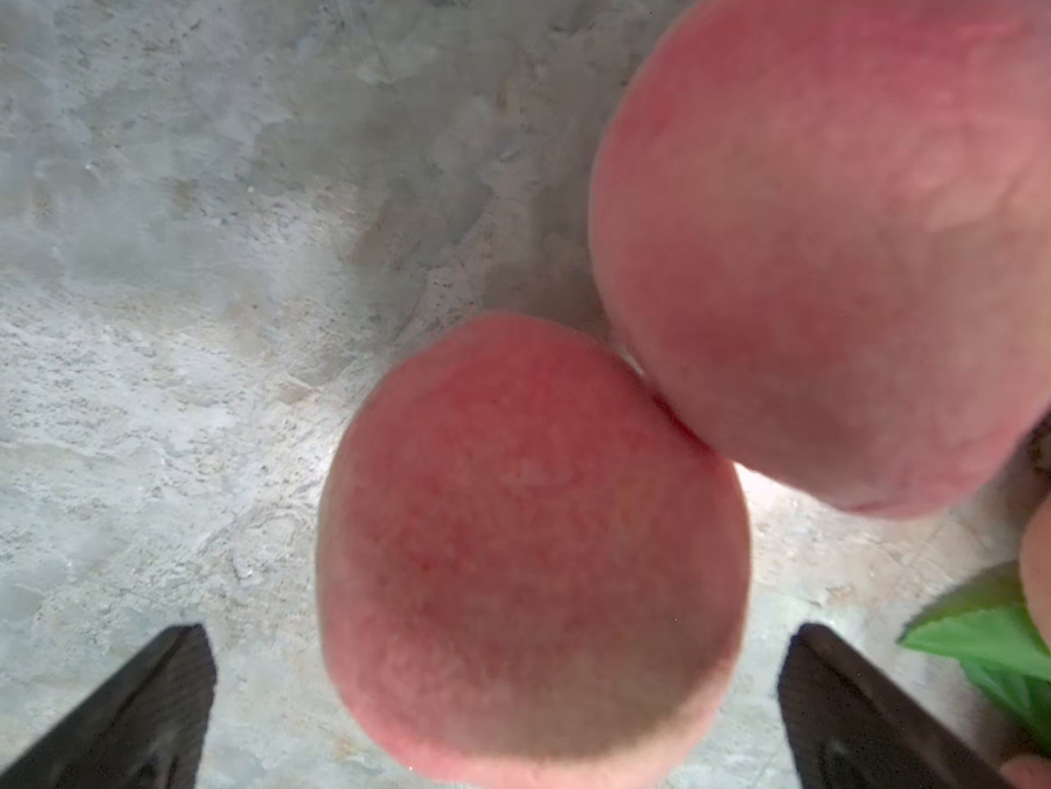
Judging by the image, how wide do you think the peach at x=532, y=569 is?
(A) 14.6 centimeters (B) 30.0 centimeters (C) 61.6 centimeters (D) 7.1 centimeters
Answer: (D) 7.1 centimeters
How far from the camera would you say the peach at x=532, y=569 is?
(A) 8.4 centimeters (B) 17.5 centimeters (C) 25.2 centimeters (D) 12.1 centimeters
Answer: (A) 8.4 centimeters
